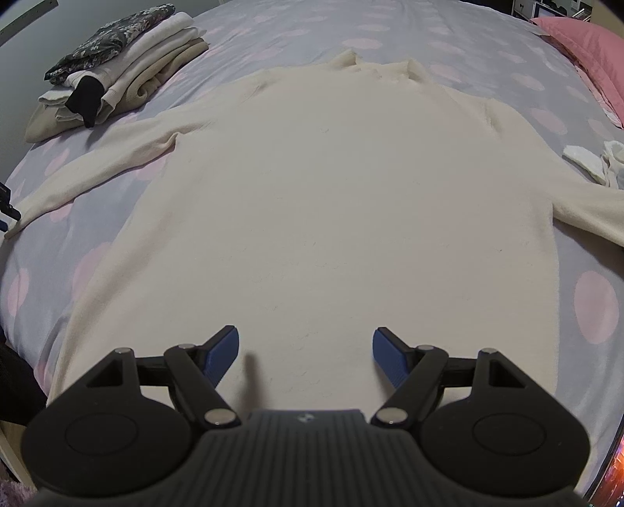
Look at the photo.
sensor-to-cream long-sleeved sweater located at 332,203 distance:
231mm
the spot at 450,61 depth:
385mm
depth at the spot at 413,138:
265mm
distance from camera to the spot at 283,240:
219mm
the cream long-sleeved sweater located at 332,203 → the spot at 165,177 length:
175mm
distance from camera to the spot at 165,177:
266mm
